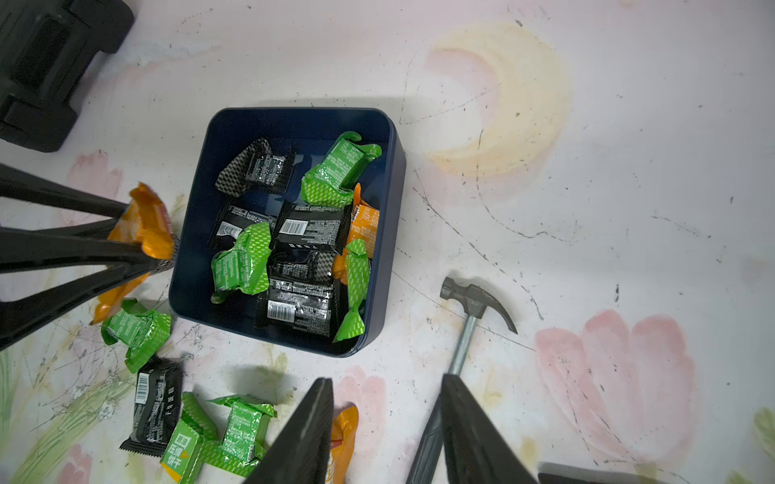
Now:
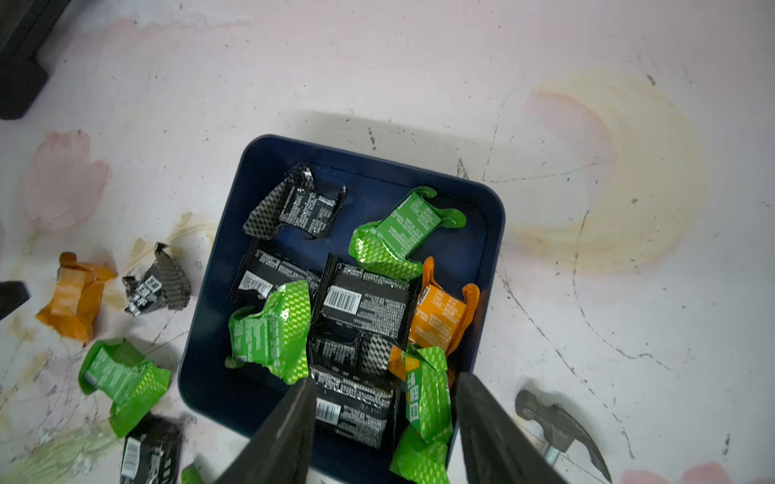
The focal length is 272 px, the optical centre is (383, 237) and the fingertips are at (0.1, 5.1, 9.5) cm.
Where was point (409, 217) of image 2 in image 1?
[340, 157]
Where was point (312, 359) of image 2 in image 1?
[271, 273]
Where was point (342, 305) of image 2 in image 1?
[293, 230]
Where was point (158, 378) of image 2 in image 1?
[162, 326]
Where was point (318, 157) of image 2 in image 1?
[271, 129]
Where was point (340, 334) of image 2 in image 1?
[293, 254]
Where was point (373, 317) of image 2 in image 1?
[316, 234]
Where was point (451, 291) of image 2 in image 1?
[376, 207]
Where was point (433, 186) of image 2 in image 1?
[357, 131]
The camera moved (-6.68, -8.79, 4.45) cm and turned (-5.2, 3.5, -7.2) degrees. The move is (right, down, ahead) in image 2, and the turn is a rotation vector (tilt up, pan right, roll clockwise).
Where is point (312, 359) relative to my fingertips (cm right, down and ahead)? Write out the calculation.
Match in image 1: (271, 273)
Lens distortion: small
Without the rotation = (271, 273) rotated by (5.2, -3.5, 7.2) degrees = (250, 233)
Disparity in y = 233 − 359 = -126 px
Pixels from centre = 233 − 237 = -4 px
Depth = (focal length × move down − pixels from centre × move ahead) ÷ disparity = (272 × (-8.79) − (-4) × 4.45) ÷ (-126) = (-2390.88 − (-17.8)) ÷ (-126) = -2373.08 ÷ (-126) = 18.8 cm
Right of the camera ≈ -4.9 cm
Down from the camera ≈ 7.9 cm
Offset = (right, down, depth) − fingertips = (-4.9, 7.9, 18.8) − (0.1, 5.1, 9.5) = (-5.0, 2.8, 9.3) cm
If I closed now, would that point be between the fingertips? no
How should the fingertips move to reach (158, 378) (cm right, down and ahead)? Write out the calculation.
Match in image 1: (162, 326)
Lens distortion: small
Without the rotation = (162, 326) rotated by (5.2, -3.5, 7.2) degrees = (130, 273)
Disparity in y = 273 − 378 = -105 px
Pixels from centre = 273 − 237 = 36 px
Depth = (focal length × move down − pixels from centre × move ahead) ÷ disparity = (272 × (-8.79) − 36 × 4.45) ÷ (-105) = (-2390.88 − 160.2) ÷ (-105) = -2551.08 ÷ (-105) = 24.3 cm
Right of the camera ≈ -20.2 cm
Down from the camera ≈ 11.8 cm
Offset = (right, down, depth) − fingertips = (-20.2, 11.8, 24.3) − (0.1, 5.1, 9.5) = (-20.3, 6.7, 14.8) cm
If I closed now, would that point be between the fingertips? no
